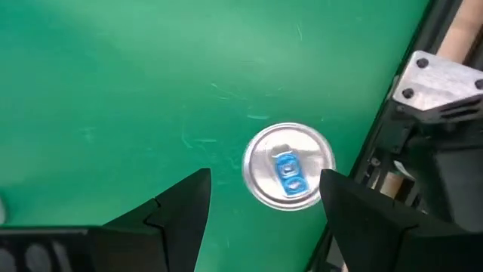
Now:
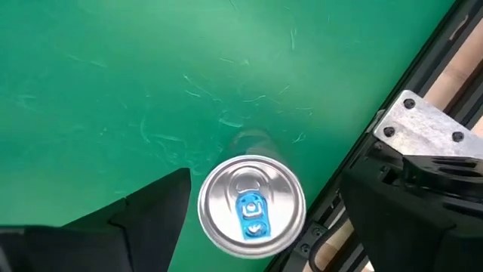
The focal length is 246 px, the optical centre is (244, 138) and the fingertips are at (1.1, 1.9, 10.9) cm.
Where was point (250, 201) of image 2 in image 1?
[286, 162]
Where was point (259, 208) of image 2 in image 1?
[295, 167]
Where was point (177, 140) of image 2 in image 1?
[215, 140]
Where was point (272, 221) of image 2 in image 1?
[308, 176]
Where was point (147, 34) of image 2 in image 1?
[174, 56]
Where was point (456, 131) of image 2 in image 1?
[479, 78]
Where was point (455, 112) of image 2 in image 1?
[475, 61]
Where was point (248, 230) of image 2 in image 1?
[289, 188]
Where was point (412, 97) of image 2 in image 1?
[424, 57]
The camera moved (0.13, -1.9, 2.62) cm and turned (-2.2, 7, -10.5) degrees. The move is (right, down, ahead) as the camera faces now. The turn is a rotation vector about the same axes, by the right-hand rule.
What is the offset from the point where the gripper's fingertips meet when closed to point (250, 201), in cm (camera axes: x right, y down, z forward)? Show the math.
In image 1: (286, 162)
Lens distortion: small
Corrected for the turn = (286, 162) rotated by (2.2, -7, 10.5) degrees = (252, 157)
Disparity in y = 157 - 201 = -44 px
Pixels from centre = 157 - 138 = 19 px
Depth = (focal length × move down - pixels from centre × move ahead) / disparity = (246 × (-1.9) - 19 × 2.62) / (-44) = (-467.4 - 49.78) / (-44) = -517.18 / (-44) = 11.8 cm
Right of the camera = (x - centre x) × depth / focal length = (250 - 244) × 11.8 / 246 = 0.3 cm
Down from the camera = (y - centre y) × depth / focal length = (201 - 138) × 11.8 / 246 = 3.0 cm
From the fingertips = (right, down, depth) - fingertips = (0.3, 3.0, 11.8) - (1.1, 1.9, 10.9) = (-0.8, 1.1, 0.9) cm
Between the fingers? maybe
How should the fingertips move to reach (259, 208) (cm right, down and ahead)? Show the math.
In image 1: (295, 167)
Lens distortion: small
Corrected for the turn = (295, 167) rotated by (2.2, -7, 10.5) degrees = (259, 163)
Disparity in y = 163 - 208 = -45 px
Pixels from centre = 163 - 138 = 25 px
Depth = (focal length × move down - pixels from centre × move ahead) / disparity = (246 × (-1.9) - 25 × 2.62) / (-45) = (-467.4 - 65.5) / (-45) = -532.9 / (-45) = 11.8 cm
Right of the camera = (x - centre x) × depth / focal length = (259 - 244) × 11.8 / 246 = 0.7 cm
Down from the camera = (y - centre y) × depth / focal length = (208 - 138) × 11.8 / 246 = 3.4 cm
From the fingertips = (right, down, depth) - fingertips = (0.7, 3.4, 11.8) - (1.1, 1.9, 10.9) = (-0.4, 1.5, 0.9) cm
Between the fingers? maybe
